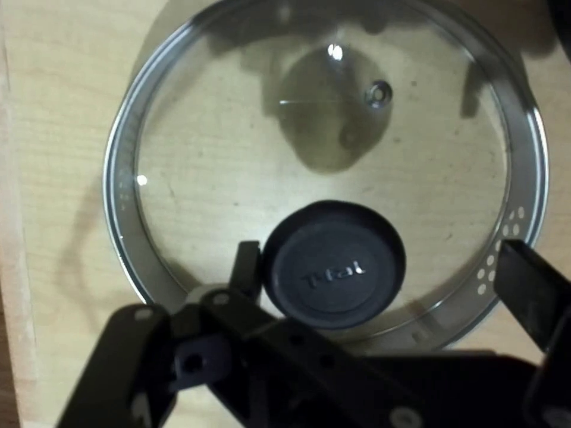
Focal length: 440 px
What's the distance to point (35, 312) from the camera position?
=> 26.8 cm
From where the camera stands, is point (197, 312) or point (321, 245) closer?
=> point (197, 312)
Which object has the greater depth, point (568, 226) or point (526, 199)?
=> point (568, 226)
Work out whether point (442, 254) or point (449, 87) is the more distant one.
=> point (442, 254)
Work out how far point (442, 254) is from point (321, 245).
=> 12.3 cm
